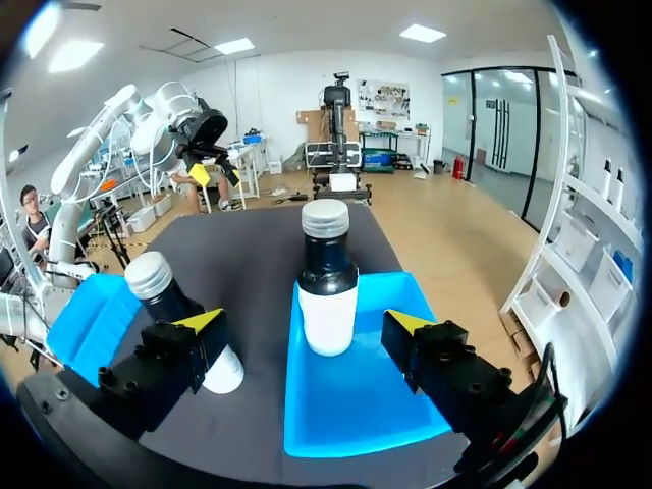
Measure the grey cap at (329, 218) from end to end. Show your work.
Physical size ≈ 3.9 cm
Endpoints: (302, 218), (348, 218)
Size in pixels = 348 - 302 = 46 px
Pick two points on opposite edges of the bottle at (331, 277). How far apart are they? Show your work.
Physical size ≈ 5.5 cm
Endpoints: (300, 276), (357, 279)
Size in pixels = √((357 - 300)² + (279 - 276)²) = 57 px
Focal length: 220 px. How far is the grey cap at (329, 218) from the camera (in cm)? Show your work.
Distance from the camera = focal length · physical size / size in pixels = 220 · 3.9 / 46 = 18.7 cm
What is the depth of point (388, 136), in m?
3.59
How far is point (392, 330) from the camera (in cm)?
9.2
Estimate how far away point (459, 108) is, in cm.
290.1
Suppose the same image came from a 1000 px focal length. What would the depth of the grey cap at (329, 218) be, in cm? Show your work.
Distance from the camera = focal length · physical size / size in pixels = 1000 · 3.9 / 46 = 84.8 cm
